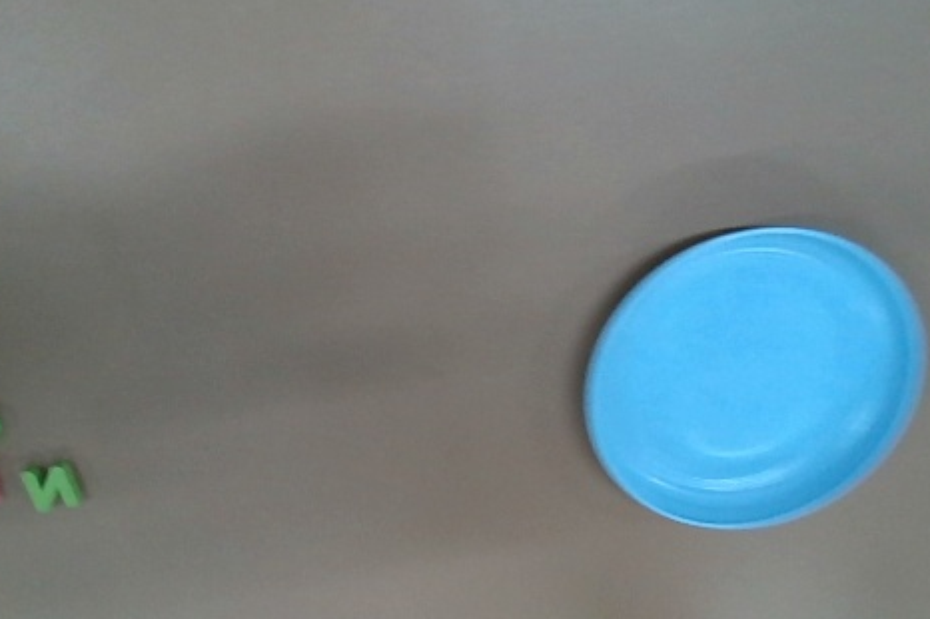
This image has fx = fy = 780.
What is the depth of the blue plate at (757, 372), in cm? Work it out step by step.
Real span ≈ 20.3 cm
Edges: (587, 378), (923, 378)
Span in the image = 923 − 587 = 336 px
Distance = focal length × real span ÷ span in the image = 780 × 20.3 ÷ 336 = 47.1 cm
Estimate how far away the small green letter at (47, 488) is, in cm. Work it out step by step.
Real span ≈ 3.4 cm
Edges: (29, 492), (77, 482)
Span in the image = √((77 − 29)² + (492 − 482)²) = 49 px
Distance = focal length × real span ÷ span in the image = 780 × 3.4 ÷ 49 = 54.1 cm
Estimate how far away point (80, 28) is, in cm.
40.3
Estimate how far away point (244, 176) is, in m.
0.432
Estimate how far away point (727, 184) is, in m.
0.438
